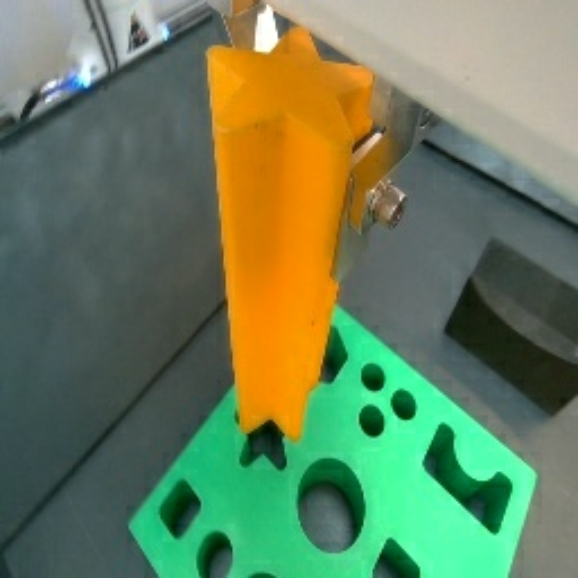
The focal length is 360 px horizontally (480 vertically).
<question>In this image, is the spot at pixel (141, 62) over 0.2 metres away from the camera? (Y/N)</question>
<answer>Y</answer>
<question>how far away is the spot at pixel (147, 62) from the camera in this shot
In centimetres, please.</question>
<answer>It's 37 centimetres away.</answer>
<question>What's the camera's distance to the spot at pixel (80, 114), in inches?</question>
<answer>Maybe 13 inches.</answer>
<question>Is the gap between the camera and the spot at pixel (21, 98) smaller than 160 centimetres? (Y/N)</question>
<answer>Y</answer>
